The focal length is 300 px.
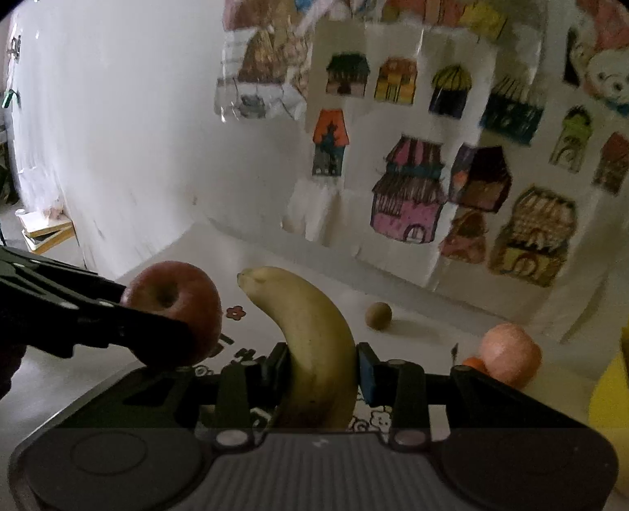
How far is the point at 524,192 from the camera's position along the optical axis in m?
0.232

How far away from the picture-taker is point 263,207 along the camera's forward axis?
41.0 centimetres

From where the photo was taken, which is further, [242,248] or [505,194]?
[242,248]

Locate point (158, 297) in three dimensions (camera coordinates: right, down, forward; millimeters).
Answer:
(-87, 22, 152)

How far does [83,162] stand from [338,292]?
34.75 inches

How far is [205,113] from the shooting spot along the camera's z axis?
39.1 cm

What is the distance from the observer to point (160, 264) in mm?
162

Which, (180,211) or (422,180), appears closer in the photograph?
(422,180)

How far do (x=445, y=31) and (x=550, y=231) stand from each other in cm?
21.7

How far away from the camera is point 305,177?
1.165 ft

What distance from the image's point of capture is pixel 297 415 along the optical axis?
112mm

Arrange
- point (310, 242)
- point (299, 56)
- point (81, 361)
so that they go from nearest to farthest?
1. point (81, 361)
2. point (299, 56)
3. point (310, 242)

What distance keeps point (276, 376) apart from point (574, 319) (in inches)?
13.34

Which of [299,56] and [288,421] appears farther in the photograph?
[299,56]

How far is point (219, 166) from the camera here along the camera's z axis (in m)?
0.421

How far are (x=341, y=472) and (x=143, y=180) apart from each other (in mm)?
651

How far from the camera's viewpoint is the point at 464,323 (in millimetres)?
312

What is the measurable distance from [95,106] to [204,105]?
46.3 cm

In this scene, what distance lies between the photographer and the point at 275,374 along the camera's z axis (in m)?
0.107

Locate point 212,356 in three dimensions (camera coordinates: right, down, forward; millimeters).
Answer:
(-96, 93, 261)

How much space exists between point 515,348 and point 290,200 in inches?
11.94

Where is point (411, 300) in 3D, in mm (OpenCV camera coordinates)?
(113, 52, 338)

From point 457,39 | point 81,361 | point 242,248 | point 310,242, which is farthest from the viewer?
point 242,248
